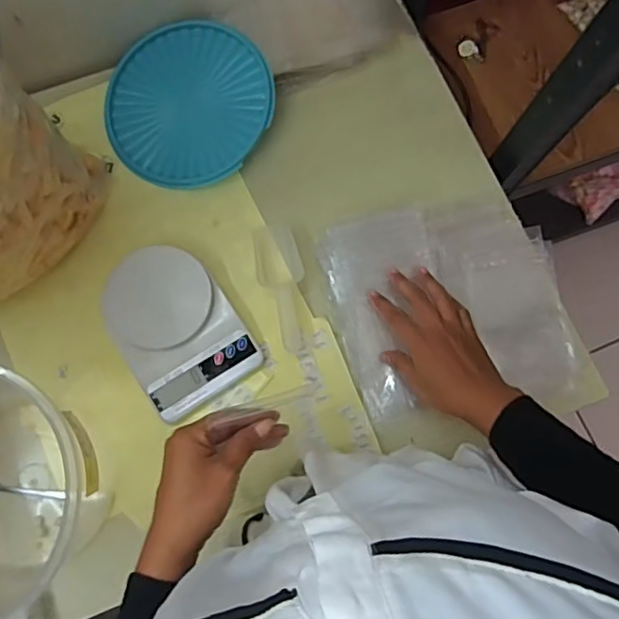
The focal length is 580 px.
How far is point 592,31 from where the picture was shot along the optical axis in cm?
49.7

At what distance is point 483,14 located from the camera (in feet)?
2.822

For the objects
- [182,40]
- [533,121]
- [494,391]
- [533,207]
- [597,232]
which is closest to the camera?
[494,391]

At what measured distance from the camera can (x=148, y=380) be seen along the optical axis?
624 mm

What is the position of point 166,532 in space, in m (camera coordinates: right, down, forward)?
(-0.105, 0.161, 0.423)

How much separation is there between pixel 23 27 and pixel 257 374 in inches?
18.47

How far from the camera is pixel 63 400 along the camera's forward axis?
63.1 centimetres

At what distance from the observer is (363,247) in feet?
2.117

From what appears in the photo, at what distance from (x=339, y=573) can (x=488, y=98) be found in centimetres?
76.8

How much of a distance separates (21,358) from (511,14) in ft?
2.735

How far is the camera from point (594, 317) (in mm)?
1751

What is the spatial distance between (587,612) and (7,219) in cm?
48.4

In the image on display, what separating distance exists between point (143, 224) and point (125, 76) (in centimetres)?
19.7

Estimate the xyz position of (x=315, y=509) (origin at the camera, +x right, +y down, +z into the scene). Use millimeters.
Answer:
(3, 124, 368)

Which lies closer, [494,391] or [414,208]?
[494,391]

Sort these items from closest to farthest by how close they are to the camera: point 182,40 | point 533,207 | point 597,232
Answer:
point 182,40 < point 533,207 < point 597,232

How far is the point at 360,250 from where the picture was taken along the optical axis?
25.33 inches

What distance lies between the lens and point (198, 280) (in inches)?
24.96

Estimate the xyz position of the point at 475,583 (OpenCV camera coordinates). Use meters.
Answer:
(0.066, 0.109, 0.240)

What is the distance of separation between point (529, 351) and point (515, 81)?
446 mm

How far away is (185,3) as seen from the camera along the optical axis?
2.295ft

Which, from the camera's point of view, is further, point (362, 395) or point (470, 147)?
point (470, 147)

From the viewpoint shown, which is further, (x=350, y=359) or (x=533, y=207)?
(x=533, y=207)
